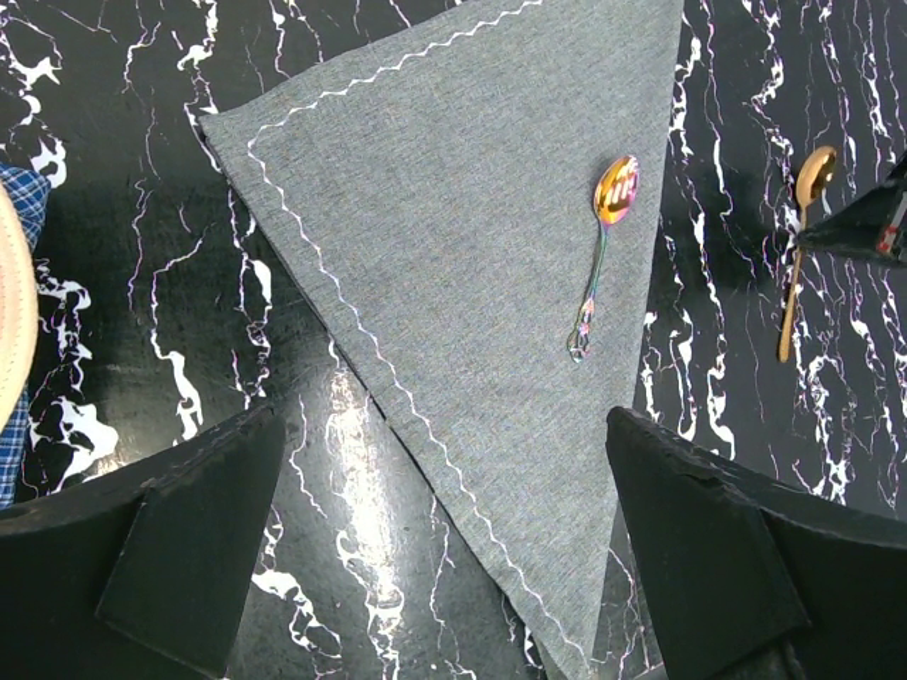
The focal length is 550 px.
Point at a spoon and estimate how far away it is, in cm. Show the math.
Pixel: (615, 191)
Edge pixels: (568, 347), (626, 156)
Size in the image = √((626 - 568)² + (347 - 156)²) = 200 px
Actual size ≈ 15.6 cm
Depth = focal length × actual size / size in the image = 550 × 15.6 / 200 = 42.9 cm
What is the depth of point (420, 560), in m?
0.380
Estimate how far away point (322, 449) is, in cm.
35.5
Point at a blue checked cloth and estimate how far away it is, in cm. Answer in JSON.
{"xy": [26, 187], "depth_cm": 21.8}
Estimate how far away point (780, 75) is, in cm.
53.3
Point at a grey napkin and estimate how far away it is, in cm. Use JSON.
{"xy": [417, 176], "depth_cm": 38.0}
